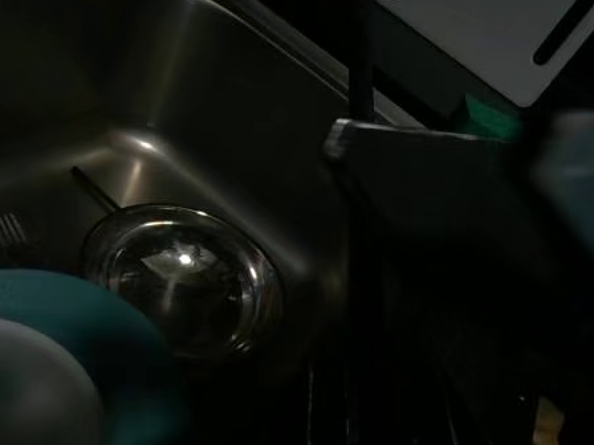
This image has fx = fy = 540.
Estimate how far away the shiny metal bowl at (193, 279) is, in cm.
44.7
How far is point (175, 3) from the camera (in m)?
0.490
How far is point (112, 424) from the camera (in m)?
0.320
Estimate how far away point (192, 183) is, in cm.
57.0
